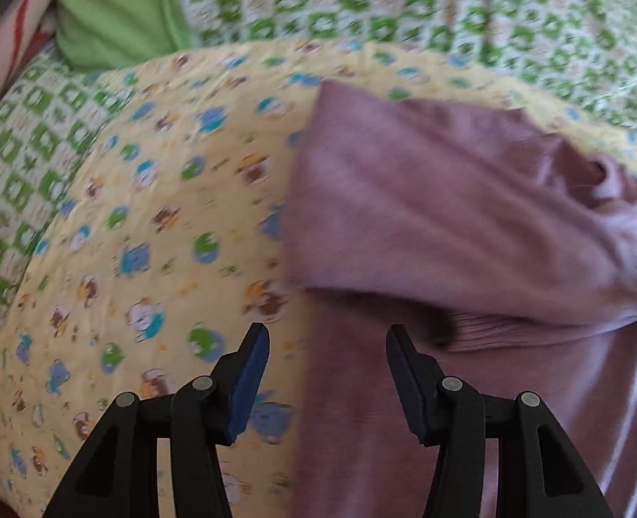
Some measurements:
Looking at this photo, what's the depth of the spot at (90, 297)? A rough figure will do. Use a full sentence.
From where the picture was taken, the spot at (90, 297) is about 21cm away.
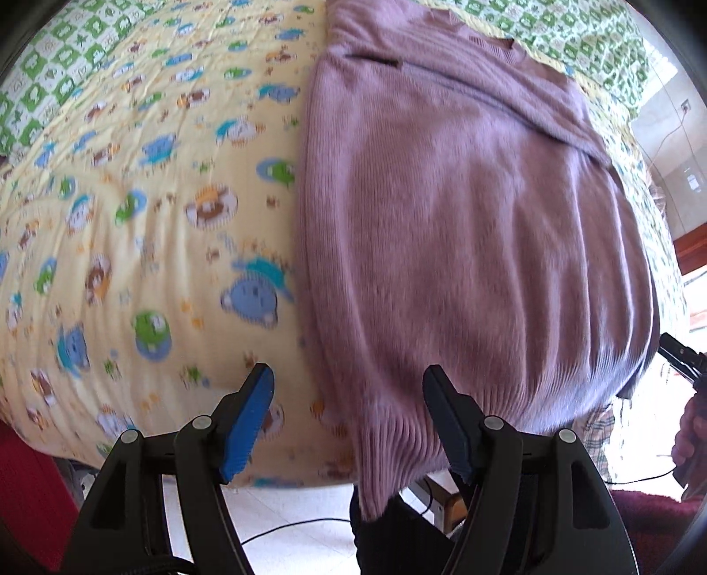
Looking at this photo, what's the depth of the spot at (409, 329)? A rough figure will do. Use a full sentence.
From where the picture was taken, the spot at (409, 329) is about 13cm away.
